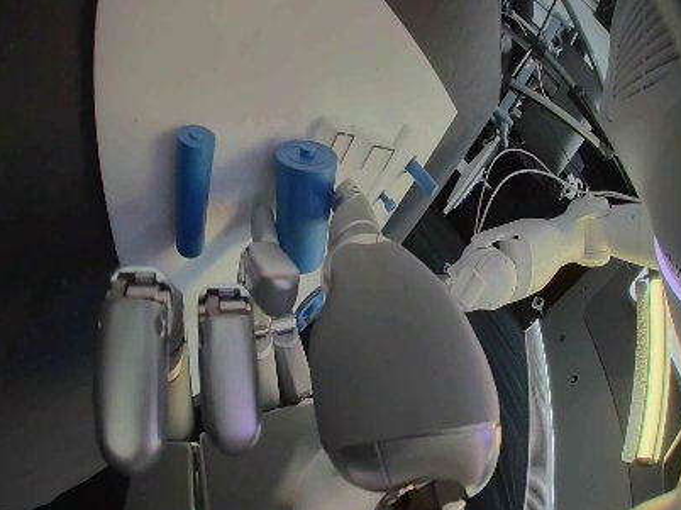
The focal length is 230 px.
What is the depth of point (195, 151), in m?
0.069
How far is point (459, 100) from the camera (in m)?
0.253
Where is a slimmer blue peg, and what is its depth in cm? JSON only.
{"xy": [193, 185], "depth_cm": 7.8}
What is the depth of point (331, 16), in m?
0.080
